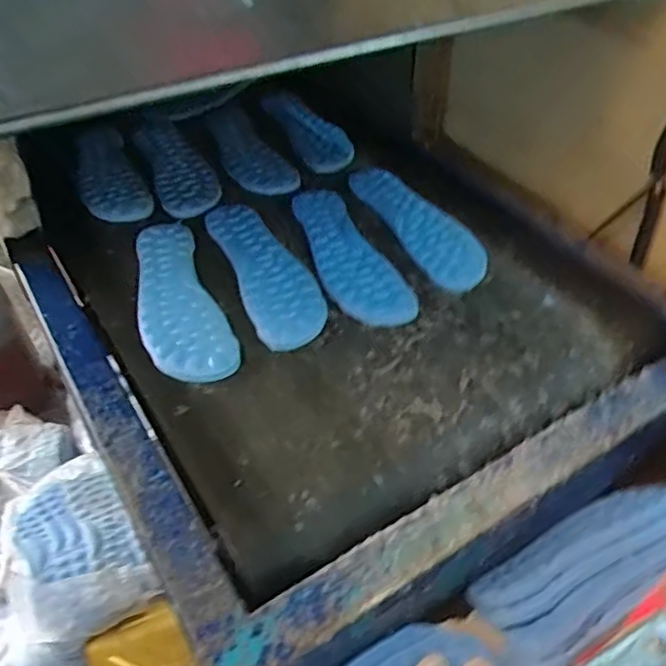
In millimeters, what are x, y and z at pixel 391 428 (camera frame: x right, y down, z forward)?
(52, 85, 572)

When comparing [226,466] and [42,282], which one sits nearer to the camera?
[226,466]

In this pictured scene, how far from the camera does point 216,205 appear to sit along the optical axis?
31.99 inches

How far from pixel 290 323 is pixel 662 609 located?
40.6 centimetres

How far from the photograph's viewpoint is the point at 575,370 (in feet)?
2.073

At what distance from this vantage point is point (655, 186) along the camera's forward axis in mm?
684

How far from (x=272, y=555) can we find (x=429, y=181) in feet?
2.244

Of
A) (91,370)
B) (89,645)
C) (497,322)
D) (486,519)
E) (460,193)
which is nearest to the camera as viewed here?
(486,519)

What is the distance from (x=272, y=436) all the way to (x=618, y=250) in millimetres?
476

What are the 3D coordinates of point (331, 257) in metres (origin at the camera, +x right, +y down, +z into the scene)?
(-0.002, -0.087, 0.738)

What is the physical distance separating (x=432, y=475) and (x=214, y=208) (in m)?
0.448

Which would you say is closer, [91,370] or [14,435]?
[91,370]

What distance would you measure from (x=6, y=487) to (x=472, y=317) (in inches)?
33.17

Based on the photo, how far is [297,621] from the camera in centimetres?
44.5

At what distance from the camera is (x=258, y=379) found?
62.1 cm

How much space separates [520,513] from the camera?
52.0 centimetres

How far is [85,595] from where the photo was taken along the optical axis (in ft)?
2.583

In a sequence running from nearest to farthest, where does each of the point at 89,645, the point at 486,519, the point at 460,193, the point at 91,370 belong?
the point at 486,519 → the point at 91,370 → the point at 89,645 → the point at 460,193

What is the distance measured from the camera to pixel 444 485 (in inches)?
21.20

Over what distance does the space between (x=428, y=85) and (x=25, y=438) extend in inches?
35.64

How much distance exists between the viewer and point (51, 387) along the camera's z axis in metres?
1.383

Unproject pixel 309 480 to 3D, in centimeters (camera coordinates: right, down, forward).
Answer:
(-1.9, 12.2, 53.0)
